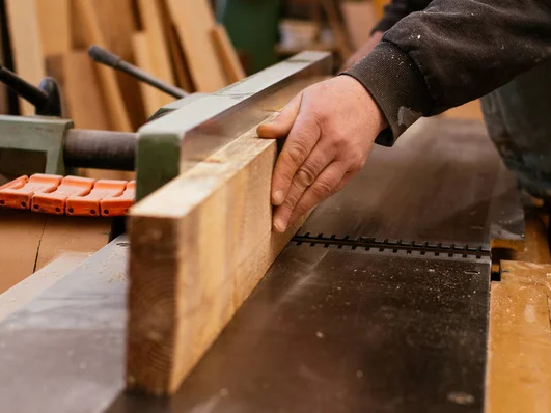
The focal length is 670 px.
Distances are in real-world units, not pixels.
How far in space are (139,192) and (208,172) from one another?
0.09 meters

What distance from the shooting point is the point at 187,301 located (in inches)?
30.5

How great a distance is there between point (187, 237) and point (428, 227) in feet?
2.49

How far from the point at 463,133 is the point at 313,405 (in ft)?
5.60

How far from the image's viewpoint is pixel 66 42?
2709 millimetres

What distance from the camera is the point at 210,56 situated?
319 cm

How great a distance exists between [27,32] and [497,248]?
179 centimetres

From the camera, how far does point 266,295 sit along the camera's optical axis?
1.03 m

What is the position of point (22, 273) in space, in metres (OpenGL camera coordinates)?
(-0.48, -0.13, -1.27)

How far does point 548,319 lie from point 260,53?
3691mm

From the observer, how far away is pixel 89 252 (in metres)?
1.28

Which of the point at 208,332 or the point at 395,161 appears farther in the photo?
the point at 395,161

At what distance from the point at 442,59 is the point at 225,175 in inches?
18.0

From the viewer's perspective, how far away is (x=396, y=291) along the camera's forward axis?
1.05 metres

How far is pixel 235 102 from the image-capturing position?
1.09 m

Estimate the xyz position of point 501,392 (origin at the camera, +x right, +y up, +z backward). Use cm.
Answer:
(30, -25, -89)

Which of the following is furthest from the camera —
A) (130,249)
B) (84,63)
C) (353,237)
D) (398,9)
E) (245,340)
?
(84,63)

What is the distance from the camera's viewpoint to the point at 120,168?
59.2 inches

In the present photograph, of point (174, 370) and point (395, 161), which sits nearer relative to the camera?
point (174, 370)

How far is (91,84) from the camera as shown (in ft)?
9.26

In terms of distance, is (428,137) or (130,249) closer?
(130,249)

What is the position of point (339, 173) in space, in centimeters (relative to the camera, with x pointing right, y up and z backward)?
(11, 6, -114)

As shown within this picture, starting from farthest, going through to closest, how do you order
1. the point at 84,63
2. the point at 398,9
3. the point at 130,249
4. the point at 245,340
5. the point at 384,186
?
the point at 84,63, the point at 398,9, the point at 384,186, the point at 245,340, the point at 130,249
